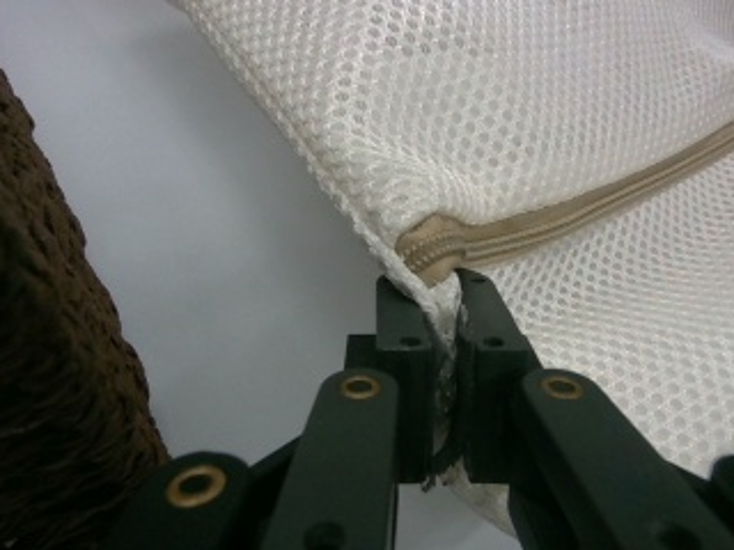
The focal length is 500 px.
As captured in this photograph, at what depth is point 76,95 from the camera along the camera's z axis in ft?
0.654

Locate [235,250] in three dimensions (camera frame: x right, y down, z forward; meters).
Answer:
(-0.044, -0.008, 0.168)

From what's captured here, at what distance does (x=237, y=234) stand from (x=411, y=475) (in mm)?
116

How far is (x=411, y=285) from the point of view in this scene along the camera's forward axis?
0.096m

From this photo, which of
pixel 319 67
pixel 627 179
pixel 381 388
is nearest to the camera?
pixel 381 388

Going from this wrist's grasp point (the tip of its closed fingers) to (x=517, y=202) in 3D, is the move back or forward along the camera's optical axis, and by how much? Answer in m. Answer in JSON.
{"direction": "forward", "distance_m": 0.047}

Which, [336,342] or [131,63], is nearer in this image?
[336,342]

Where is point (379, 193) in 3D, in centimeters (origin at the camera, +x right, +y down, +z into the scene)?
(0.3, -1.8, 11.1)

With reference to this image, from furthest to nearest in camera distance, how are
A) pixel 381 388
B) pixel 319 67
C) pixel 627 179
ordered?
1. pixel 627 179
2. pixel 319 67
3. pixel 381 388

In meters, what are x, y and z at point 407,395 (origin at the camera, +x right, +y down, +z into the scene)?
(0.007, 0.019, 0.079)

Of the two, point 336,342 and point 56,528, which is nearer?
point 56,528

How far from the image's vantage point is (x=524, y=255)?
0.160 metres

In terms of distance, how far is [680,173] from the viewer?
19.7 centimetres

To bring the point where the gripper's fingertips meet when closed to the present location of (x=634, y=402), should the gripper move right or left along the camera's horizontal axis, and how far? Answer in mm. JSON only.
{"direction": "right", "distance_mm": 55}

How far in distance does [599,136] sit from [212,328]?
152 millimetres

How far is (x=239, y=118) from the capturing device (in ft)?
0.696

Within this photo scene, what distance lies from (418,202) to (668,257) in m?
0.119

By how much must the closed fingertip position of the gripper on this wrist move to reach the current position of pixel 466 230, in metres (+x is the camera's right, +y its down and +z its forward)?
(0.013, -0.020, 0.023)

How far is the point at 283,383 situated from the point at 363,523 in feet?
0.317

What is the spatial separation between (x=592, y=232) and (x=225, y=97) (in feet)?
0.529

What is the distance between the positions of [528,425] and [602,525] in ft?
0.066

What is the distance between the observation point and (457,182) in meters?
0.139

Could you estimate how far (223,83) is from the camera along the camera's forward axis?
0.225 m

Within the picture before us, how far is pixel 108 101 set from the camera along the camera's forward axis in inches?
7.91

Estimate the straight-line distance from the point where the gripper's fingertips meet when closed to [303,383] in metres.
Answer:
0.050

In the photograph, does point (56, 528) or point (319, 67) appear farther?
point (319, 67)

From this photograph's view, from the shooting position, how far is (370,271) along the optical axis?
6.86 inches
